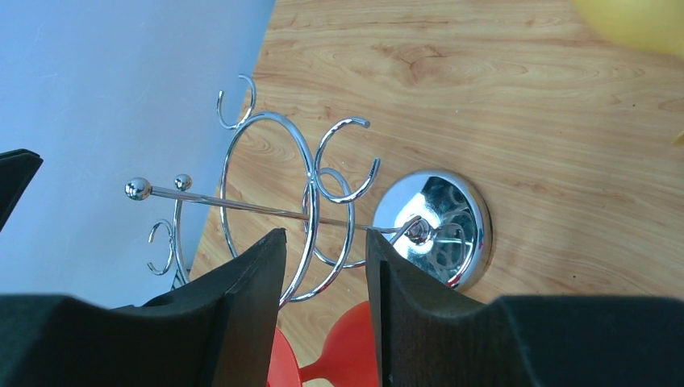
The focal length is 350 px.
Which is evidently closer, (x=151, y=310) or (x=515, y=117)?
(x=151, y=310)

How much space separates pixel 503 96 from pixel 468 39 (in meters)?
0.092

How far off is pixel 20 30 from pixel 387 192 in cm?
63.4

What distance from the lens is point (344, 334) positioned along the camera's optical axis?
27.7 cm

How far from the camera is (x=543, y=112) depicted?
339mm

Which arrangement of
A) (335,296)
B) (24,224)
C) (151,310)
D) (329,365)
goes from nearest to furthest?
(151,310), (329,365), (335,296), (24,224)

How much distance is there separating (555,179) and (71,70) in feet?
2.481

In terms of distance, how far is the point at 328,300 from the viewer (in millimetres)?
495

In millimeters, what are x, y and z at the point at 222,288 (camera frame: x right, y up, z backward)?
(-28, -23, -82)

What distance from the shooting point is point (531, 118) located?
34.6 centimetres

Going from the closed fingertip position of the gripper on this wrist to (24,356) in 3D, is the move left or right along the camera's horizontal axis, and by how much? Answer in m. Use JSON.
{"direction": "left", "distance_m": 0.022}

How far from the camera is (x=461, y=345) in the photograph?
43 mm

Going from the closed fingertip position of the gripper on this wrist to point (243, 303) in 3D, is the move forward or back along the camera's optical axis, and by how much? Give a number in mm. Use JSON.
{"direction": "back", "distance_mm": 66}

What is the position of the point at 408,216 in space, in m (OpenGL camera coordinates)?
(0.081, -0.029, -0.403)

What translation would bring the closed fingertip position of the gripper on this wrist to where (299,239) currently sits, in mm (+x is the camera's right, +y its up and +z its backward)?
(-57, -57, -412)

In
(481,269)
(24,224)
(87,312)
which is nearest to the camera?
(87,312)

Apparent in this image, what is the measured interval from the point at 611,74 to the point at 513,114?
0.085 m

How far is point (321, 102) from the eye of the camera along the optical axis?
57.7cm

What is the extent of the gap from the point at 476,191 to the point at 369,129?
0.187 m

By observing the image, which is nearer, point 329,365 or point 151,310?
point 151,310

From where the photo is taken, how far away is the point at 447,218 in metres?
0.370

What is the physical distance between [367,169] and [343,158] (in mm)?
52

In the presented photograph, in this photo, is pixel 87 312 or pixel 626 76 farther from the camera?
pixel 626 76

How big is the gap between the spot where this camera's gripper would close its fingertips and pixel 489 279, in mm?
264

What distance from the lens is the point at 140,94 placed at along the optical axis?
2.242 feet

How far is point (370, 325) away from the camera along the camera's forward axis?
0.870ft

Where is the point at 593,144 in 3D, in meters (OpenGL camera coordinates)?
(0.227, 0.042, -0.306)
